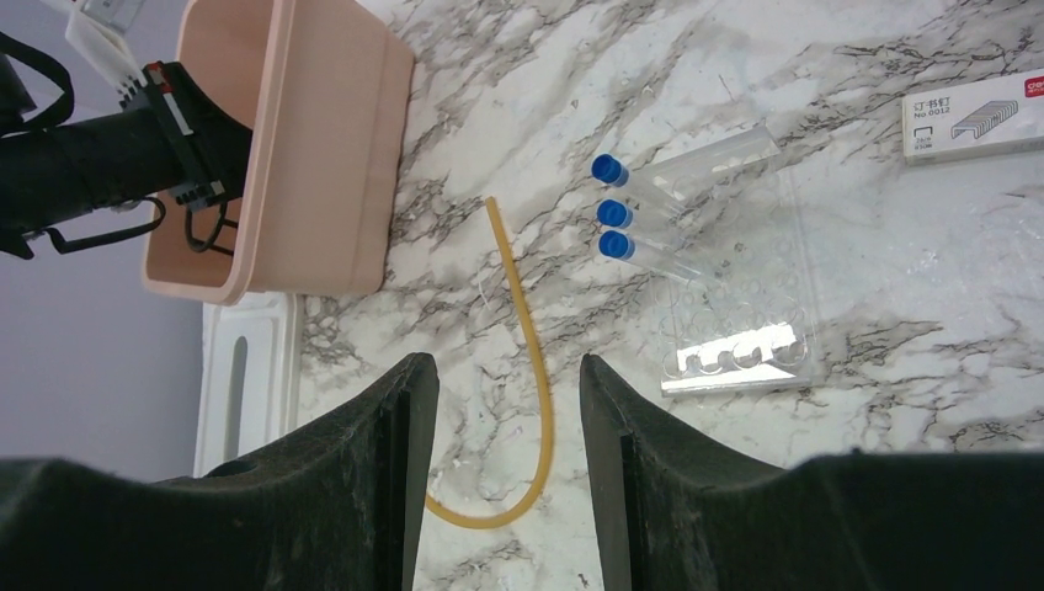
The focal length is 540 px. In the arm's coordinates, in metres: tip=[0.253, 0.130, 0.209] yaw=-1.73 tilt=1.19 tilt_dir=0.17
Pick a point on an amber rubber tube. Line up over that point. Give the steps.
Amber rubber tube: at (469, 522)
Where the gripper would land: (738, 387)
Gap right in the picture ≈ -0.208 m
Gap up in the picture ≈ -0.096 m
Picture right, in the arm's axes = (cos(yaw), sin(yaw)) = (cos(-1.73), sin(-1.73)) = (-0.159, -0.987)
Picture up, in the arm's axes = (-sin(yaw), cos(yaw)) = (0.987, -0.159)
Move = gap right * picture right + gap up * picture up = -0.208 * (-0.159, -0.987) + (-0.096) * (0.987, -0.159) = (-0.062, 0.221) m
New position = tip + move = (0.253, 0.130) + (-0.062, 0.221) = (0.191, 0.351) m
Distance to move = sqrt((-0.062)^2 + 0.221^2) = 0.230 m
Already lined up (within 0.02 m)? 0.230 >= 0.02, so no
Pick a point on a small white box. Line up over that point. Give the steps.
Small white box: at (973, 120)
Where the gripper would land: (738, 387)
Gap right in the picture ≈ 0.119 m
Gap up in the picture ≈ 0.112 m
Picture right, in the arm's axes = (cos(yaw), sin(yaw)) = (cos(-1.73), sin(-1.73)) = (-0.159, -0.987)
Picture up, in the arm's axes = (-sin(yaw), cos(yaw)) = (0.987, -0.159)
Move = gap right * picture right + gap up * picture up = 0.119 * (-0.159, -0.987) + 0.112 * (0.987, -0.159) = (0.092, -0.135) m
New position = tip + move = (0.253, 0.130) + (0.092, -0.135) = (0.345, -0.005) m
Distance to move = sqrt(0.092^2 + (-0.135)^2) = 0.163 m
Already lined up (within 0.02 m)? 0.163 >= 0.02, so no
